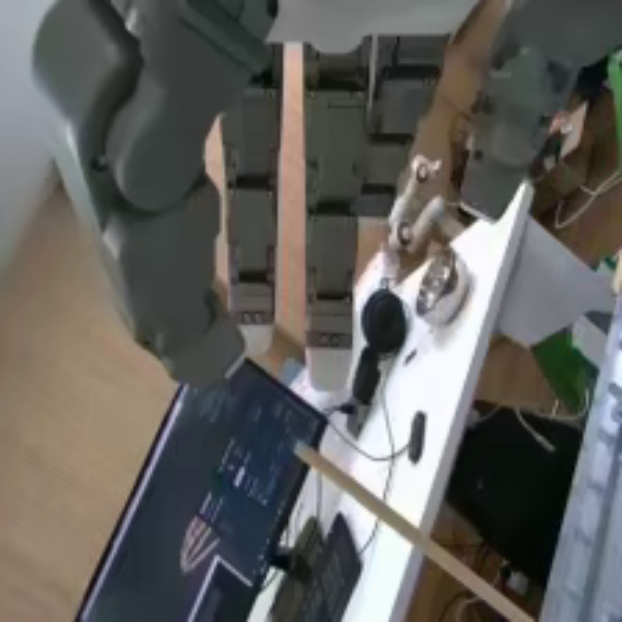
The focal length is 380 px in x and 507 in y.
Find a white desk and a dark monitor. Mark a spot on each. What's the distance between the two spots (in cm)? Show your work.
White desk: pixel (451, 362), depth ~ 60.7 cm
Dark monitor: pixel (209, 487), depth ~ 81.9 cm
Gap in the image plane ~ 49.9 cm
Depth gap = 81.9 - 60.7 = 21.2 cm
Straight-line distance = sqrt(gap in the image plane**2 + depth gap**2) = sqrt(49.9**2 + 21.2**2) = 54.2 cm
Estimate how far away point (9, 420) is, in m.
2.275
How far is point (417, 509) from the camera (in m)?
0.517
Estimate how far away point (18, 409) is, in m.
2.288
